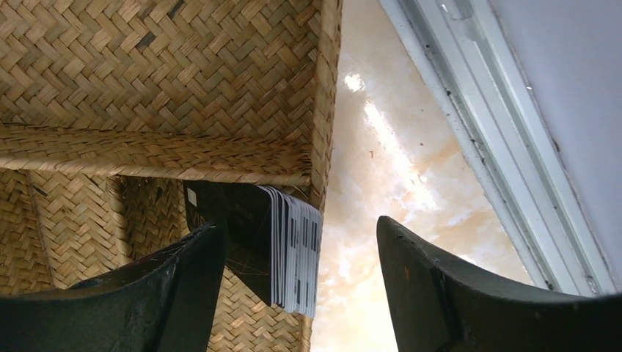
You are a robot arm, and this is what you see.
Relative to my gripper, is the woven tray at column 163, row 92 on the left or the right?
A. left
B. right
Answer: A
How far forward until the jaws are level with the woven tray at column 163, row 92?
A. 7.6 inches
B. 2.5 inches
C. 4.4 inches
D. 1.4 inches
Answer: B
